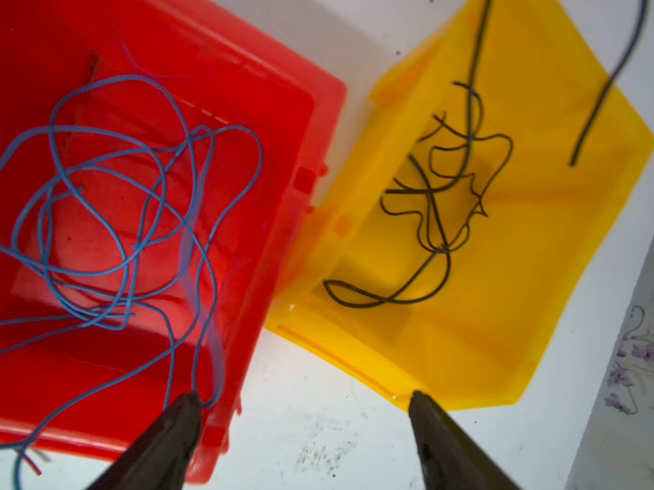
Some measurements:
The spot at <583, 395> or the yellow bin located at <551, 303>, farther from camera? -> The spot at <583, 395> lies farther out.
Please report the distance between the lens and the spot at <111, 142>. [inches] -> It's about 5.3 inches away.
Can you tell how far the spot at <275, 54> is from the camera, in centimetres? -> 9.1 centimetres or so.
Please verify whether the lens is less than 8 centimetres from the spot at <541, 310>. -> No.
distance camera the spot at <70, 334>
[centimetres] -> About 13.6 centimetres from the camera.
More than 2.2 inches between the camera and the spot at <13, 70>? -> Yes.
